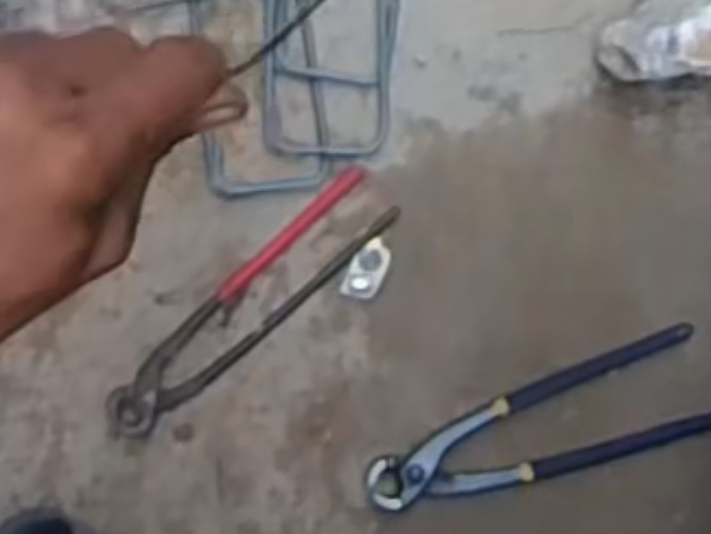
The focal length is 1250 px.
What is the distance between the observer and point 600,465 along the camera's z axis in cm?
74.5

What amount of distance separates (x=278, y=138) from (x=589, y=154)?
19.4 cm

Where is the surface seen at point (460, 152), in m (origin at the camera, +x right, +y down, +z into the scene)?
(0.066, -0.072, 0.781)

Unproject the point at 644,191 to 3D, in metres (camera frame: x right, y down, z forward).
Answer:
(0.179, -0.047, 0.775)

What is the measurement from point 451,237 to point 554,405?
0.392 feet

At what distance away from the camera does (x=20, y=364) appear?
762mm

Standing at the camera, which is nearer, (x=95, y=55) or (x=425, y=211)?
(x=95, y=55)

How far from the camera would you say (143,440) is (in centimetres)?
75.1

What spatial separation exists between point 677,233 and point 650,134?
0.065m

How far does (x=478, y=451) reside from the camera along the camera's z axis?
745 mm

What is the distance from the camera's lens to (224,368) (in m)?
0.761

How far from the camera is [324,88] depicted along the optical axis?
79.1 centimetres

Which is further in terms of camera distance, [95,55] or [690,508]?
[690,508]

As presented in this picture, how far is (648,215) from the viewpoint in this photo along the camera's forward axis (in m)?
0.771

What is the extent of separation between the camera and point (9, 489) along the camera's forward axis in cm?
74.6

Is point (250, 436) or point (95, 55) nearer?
point (95, 55)

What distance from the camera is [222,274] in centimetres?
77.0

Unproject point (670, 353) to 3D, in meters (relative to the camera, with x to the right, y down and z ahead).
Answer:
(0.189, 0.052, 0.754)

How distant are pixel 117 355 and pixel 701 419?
1.154ft

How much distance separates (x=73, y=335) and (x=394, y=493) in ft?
0.713

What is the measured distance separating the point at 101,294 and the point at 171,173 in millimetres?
86
